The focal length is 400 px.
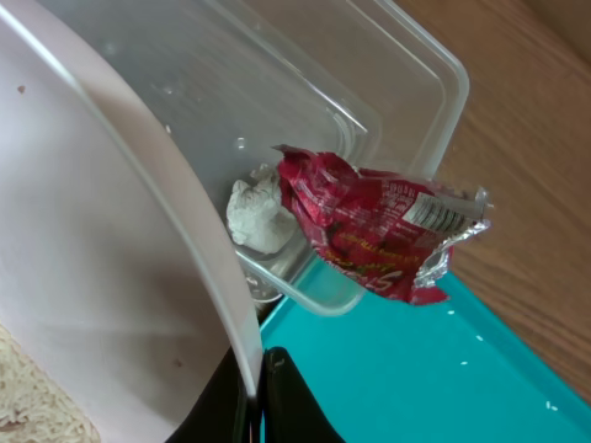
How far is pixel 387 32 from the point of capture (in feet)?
0.854

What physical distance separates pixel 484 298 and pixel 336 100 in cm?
22.0

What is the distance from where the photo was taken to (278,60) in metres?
0.332

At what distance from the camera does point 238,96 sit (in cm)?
31.8

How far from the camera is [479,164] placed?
396 mm

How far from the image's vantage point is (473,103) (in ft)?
1.327

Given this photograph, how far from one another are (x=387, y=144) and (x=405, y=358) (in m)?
0.176

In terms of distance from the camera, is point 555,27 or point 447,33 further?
point 555,27

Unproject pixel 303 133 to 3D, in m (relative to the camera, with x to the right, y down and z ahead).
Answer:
(0.006, -0.072, 0.332)

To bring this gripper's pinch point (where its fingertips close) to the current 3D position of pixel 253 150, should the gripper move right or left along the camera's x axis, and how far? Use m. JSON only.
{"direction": "left", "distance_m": 0.024}

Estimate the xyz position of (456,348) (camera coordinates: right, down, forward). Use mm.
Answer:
(136, 109, 352)

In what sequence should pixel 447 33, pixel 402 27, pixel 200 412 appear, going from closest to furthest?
pixel 200 412
pixel 402 27
pixel 447 33

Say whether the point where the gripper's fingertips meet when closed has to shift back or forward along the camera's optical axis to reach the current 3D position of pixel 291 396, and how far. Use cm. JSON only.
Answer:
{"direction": "back", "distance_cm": 2.7}

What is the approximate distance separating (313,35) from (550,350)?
35.4 cm

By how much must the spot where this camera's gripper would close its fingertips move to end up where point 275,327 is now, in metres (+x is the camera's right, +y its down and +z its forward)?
(-0.006, 0.045, 0.203)

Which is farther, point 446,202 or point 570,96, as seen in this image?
point 570,96

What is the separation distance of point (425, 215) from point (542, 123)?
306 mm

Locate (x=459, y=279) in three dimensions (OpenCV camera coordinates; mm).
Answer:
(145, 52, 368)

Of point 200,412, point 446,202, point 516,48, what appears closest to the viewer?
point 200,412

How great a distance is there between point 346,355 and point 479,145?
23.8 cm

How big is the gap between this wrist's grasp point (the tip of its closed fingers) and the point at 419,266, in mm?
106

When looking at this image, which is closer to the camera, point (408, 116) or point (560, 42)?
point (408, 116)

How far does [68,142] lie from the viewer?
0.331 feet

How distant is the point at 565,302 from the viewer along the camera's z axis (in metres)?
0.406

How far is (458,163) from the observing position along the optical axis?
388 millimetres

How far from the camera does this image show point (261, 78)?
1.071 ft

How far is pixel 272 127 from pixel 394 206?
142mm
